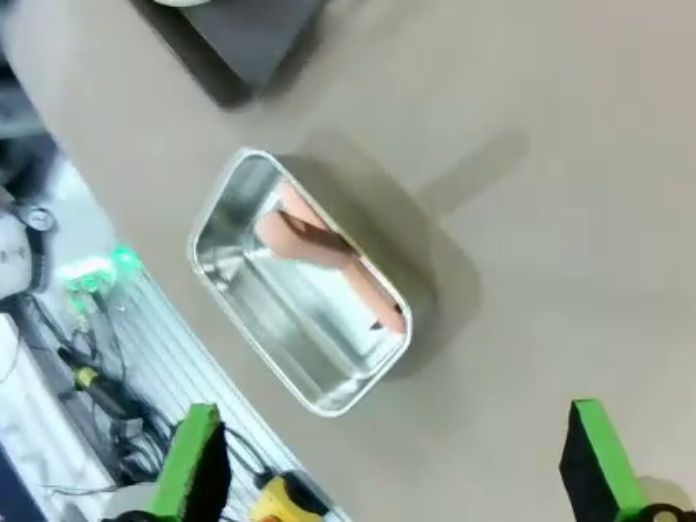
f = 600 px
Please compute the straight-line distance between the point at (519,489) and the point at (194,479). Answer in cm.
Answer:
36.8 cm
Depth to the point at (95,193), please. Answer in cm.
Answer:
63.2 cm
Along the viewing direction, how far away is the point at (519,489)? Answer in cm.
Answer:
41.7 cm
